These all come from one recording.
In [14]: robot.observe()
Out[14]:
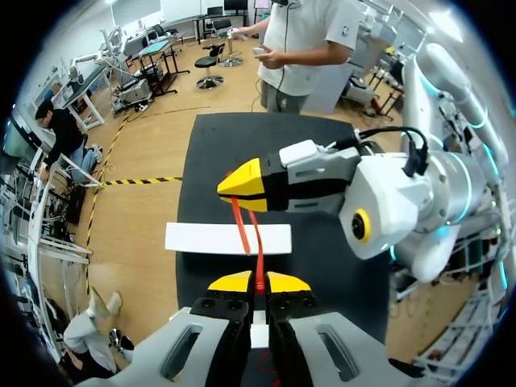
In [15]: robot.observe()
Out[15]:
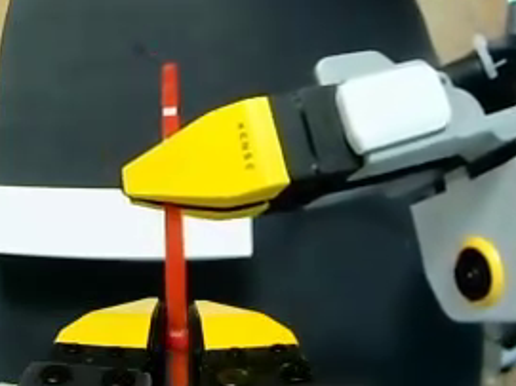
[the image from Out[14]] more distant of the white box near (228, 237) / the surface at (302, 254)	The surface at (302, 254).
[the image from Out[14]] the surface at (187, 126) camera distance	1.538 m.
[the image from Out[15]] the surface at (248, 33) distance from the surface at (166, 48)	0.120 m.
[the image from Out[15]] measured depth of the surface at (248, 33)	0.537 m.
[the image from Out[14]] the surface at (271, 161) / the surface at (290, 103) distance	0.798 m.
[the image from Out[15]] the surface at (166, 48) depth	0.501 m.
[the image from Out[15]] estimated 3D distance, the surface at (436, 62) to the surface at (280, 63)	0.295 m.
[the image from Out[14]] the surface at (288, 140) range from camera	0.584 m.
